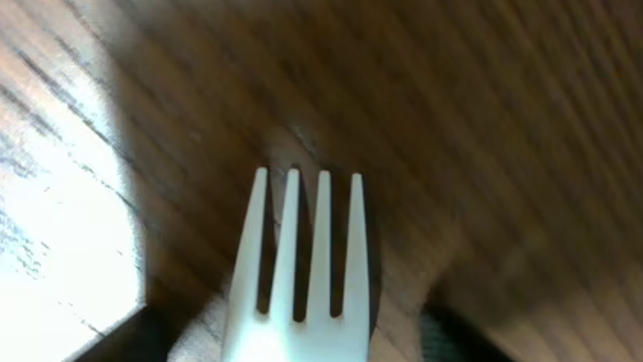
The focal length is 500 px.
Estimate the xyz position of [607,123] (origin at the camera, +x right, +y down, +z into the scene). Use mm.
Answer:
(46, -9, 82)

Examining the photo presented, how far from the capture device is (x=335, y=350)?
86 millimetres

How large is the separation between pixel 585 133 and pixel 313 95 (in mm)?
45

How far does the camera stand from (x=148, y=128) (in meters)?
0.077

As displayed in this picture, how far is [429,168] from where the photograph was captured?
83 mm

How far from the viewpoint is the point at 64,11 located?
68mm

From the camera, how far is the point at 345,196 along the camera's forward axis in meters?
0.084

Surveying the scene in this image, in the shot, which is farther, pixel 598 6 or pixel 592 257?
pixel 592 257

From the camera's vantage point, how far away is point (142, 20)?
70 millimetres

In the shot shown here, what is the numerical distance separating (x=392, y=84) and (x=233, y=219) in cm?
3.5

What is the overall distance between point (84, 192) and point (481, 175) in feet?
0.220

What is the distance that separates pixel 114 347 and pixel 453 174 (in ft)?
0.197

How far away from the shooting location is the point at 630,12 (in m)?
0.074

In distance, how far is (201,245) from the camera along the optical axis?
0.287ft

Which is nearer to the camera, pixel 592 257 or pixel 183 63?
pixel 183 63

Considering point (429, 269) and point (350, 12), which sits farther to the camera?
point (429, 269)

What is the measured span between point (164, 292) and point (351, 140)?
45 mm

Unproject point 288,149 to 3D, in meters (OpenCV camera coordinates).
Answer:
(-0.006, -0.005, 0.080)

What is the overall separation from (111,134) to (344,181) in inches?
1.53

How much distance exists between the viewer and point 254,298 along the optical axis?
0.273 feet

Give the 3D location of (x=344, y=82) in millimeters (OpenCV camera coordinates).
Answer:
(3, -15, 76)
